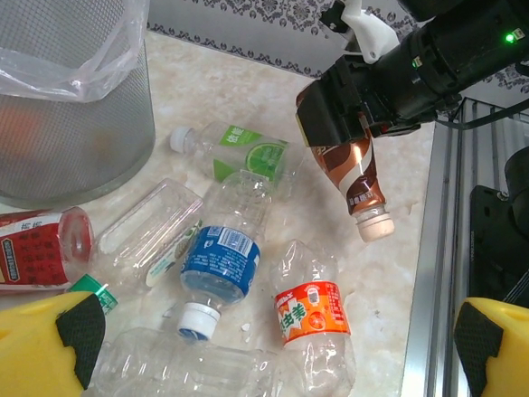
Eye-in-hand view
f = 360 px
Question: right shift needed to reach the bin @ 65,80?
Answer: nope

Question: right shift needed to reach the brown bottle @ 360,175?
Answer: yep

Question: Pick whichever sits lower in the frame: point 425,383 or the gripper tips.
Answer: point 425,383

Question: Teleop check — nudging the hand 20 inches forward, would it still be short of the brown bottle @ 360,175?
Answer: nope

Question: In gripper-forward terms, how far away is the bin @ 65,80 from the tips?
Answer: 0.204 meters

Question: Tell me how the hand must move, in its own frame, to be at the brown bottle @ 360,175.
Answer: right: 0.075 meters, then down: 0.066 meters, then forward: 0.229 meters

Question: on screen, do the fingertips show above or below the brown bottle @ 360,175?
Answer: below

